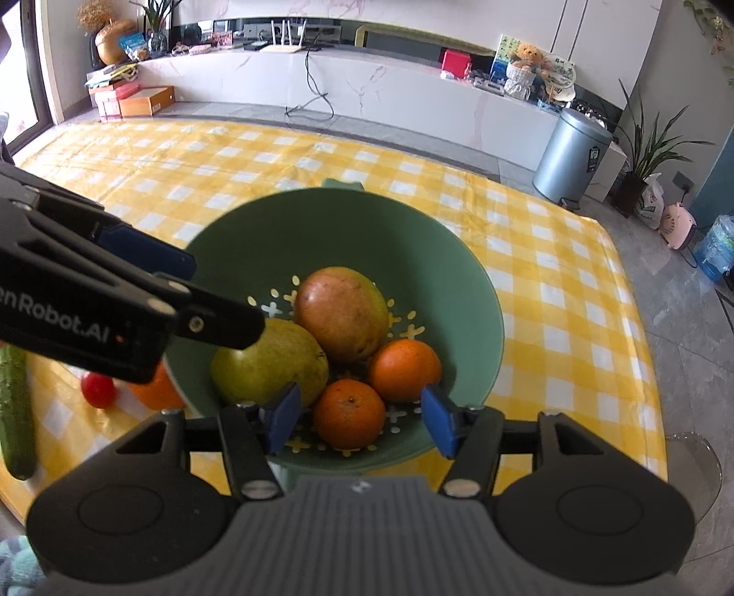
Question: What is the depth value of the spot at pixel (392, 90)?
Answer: The distance between the lens and the spot at pixel (392, 90) is 136 cm.

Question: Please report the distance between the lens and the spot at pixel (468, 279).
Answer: From the viewpoint of this photo, the spot at pixel (468, 279) is 22 cm away.

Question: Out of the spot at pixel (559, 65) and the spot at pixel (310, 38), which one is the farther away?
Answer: Checking the spot at pixel (559, 65) against the spot at pixel (310, 38), the farther from the camera turns out to be the spot at pixel (310, 38).

